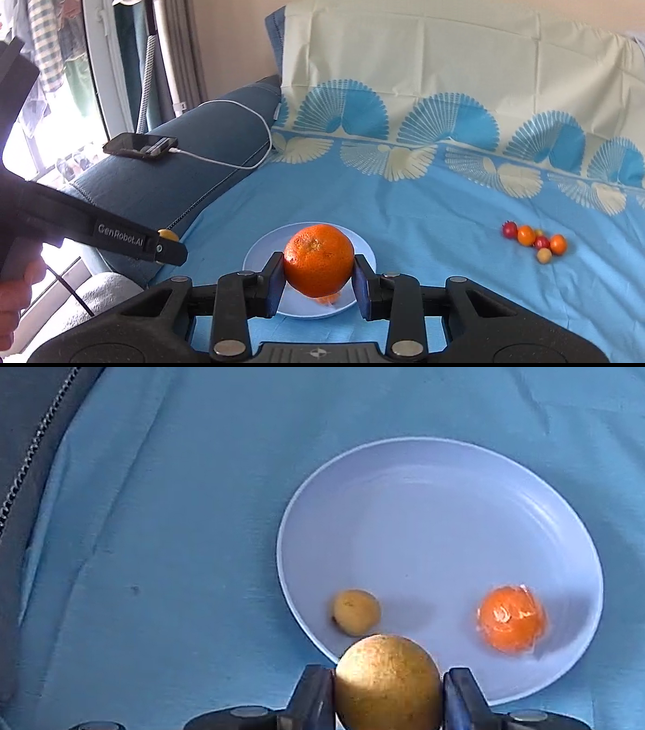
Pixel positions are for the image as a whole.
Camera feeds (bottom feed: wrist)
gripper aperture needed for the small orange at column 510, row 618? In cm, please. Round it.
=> 4 cm
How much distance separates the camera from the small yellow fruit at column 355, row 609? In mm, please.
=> 371 mm
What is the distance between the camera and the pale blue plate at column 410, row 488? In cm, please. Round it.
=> 45 cm
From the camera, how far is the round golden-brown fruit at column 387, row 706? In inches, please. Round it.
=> 5 in
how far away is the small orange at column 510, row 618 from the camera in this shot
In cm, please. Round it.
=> 37 cm
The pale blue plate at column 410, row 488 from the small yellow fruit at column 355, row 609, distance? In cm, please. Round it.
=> 11 cm
